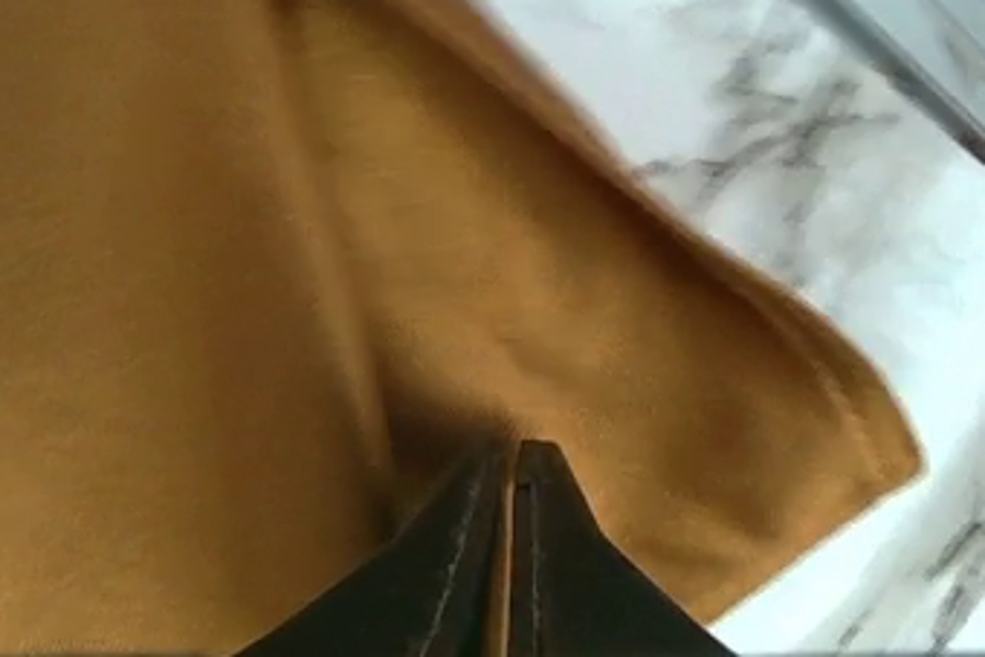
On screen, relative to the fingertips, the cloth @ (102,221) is higher.
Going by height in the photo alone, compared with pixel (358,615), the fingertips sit higher.
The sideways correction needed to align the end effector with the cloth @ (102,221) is 4 cm to the left.
